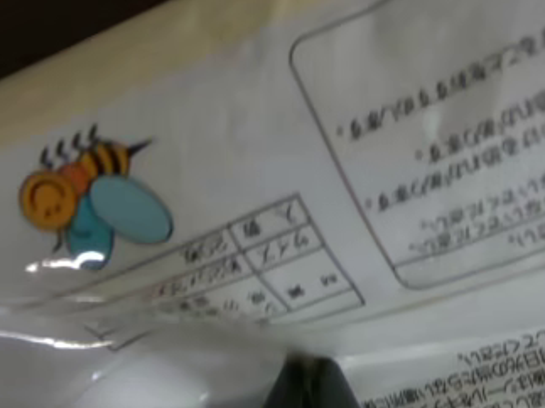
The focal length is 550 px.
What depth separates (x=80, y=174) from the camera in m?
0.07

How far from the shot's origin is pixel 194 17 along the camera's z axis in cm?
7.1

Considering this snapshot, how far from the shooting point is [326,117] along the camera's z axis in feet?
0.22

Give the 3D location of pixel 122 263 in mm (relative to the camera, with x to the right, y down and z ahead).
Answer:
(-21, 8, 80)

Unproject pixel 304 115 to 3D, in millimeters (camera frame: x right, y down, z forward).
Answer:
(4, -11, 68)

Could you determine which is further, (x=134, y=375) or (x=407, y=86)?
(x=134, y=375)

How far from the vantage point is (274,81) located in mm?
67

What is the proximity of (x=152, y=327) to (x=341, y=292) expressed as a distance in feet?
0.10

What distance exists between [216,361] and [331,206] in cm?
3.8

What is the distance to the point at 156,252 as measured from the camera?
0.254ft

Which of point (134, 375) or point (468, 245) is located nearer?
point (468, 245)

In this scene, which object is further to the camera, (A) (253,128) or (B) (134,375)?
(B) (134,375)

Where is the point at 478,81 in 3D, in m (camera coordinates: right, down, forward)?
(0.025, -0.015, 0.065)

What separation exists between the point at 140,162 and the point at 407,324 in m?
0.04

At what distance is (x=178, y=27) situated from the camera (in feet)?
0.23

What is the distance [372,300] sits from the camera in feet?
0.25

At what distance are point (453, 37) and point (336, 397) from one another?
0.05 metres

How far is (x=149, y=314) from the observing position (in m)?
0.09

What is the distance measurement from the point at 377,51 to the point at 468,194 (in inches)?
0.85

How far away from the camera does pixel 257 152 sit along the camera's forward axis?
69mm
